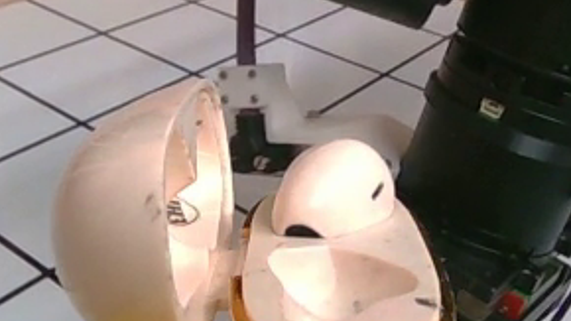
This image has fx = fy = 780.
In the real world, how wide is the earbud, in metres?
0.015
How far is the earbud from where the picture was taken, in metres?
0.094
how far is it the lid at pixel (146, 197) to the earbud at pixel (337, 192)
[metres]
0.031
